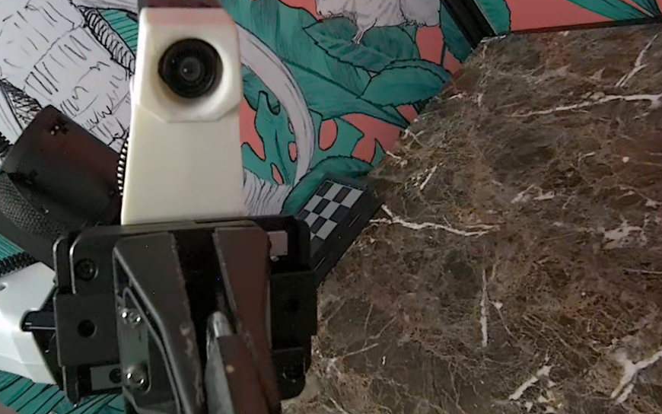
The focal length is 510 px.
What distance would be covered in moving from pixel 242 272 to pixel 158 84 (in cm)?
6.4

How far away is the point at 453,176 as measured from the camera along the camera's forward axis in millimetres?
683

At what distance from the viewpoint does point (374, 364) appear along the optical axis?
1.826 ft

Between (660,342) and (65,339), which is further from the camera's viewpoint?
(660,342)

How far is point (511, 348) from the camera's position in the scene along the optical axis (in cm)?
47.2

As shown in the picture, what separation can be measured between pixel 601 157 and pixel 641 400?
0.24 metres

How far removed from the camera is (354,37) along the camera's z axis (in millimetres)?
824

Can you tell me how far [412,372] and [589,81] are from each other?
370 millimetres

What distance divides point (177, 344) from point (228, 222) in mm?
62

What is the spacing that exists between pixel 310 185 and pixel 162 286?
69.2 cm

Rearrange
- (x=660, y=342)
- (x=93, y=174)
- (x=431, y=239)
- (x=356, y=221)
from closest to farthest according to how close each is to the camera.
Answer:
(x=93, y=174) → (x=660, y=342) → (x=431, y=239) → (x=356, y=221)

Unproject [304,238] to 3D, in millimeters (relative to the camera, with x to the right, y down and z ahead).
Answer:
(-13, 13, 216)

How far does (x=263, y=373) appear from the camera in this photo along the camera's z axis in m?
0.13

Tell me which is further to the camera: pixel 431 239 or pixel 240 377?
pixel 431 239

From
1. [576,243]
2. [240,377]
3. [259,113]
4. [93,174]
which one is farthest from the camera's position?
[259,113]

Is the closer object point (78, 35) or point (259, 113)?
point (78, 35)

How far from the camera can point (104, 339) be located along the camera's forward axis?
0.18 meters

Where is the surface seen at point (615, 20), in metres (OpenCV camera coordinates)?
(0.345, -0.218, 0.707)

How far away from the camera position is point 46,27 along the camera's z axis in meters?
0.62

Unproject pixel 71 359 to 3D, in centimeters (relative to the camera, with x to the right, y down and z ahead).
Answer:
(-9.9, 5.4, 18.0)

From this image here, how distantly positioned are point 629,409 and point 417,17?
2.096 ft

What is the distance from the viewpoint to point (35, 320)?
0.933 ft

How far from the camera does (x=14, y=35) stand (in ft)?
2.00
